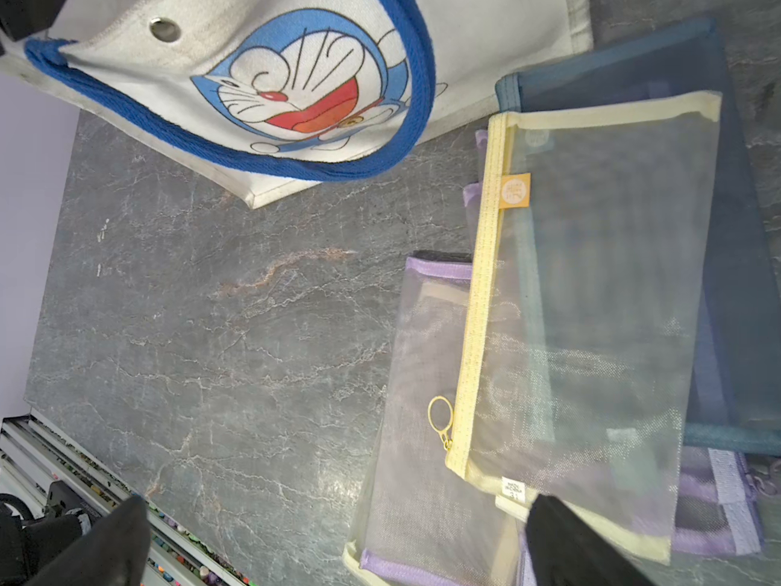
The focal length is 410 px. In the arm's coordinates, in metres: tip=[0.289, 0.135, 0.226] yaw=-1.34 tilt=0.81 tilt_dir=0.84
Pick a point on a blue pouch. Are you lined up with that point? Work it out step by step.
Blue pouch: at (745, 406)
Where the gripper would land if it went straight down: (500, 426)
Offset right in the picture ≈ 0.121 m
Offset up in the picture ≈ 0.017 m
Picture right, in the arm's axes = (cos(yaw), sin(yaw)) = (cos(-1.34), sin(-1.34)) = (0.229, -0.973)
Picture up, in the arm's axes = (-sin(yaw), cos(yaw)) = (0.973, 0.229)
Move = offset right · picture right + offset up · picture up = 0.121 · (0.229, -0.973) + 0.017 · (0.973, 0.229) = (0.044, -0.114) m
Goal = tip + move = (0.289, 0.135) + (0.044, -0.114) = (0.333, 0.021) m
Distance to move = √(0.044² + (-0.114)²) = 0.122 m
Lined up (within 0.02 m)? 0.122 ≥ 0.02, so no
